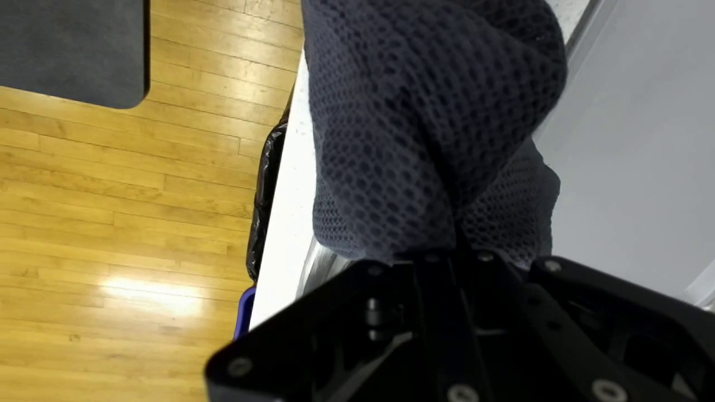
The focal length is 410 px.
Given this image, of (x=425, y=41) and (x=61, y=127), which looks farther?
(x=61, y=127)

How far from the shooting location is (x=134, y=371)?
5.753 feet

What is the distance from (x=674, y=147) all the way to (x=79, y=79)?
493 mm

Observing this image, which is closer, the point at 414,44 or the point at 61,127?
the point at 414,44

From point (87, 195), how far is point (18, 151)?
21.5 centimetres

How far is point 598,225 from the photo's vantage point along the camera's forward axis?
15.32 inches

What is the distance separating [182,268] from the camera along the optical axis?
1.49 meters

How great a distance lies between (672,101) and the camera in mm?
326

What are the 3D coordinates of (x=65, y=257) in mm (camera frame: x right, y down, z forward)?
(-1032, 212, 1421)

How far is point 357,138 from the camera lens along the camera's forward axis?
132mm

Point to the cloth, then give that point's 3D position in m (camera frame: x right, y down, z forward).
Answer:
(403,134), at (0.013, -0.019, 0.124)

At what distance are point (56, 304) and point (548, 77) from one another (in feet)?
6.23

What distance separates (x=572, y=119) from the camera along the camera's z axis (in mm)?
327

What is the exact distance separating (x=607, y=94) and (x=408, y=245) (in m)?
0.27

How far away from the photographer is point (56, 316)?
61.37 inches

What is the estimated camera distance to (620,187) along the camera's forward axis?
0.37 meters

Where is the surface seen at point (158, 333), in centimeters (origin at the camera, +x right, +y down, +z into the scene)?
(-82.0, 55.4, 165.3)

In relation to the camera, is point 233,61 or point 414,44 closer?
point 414,44
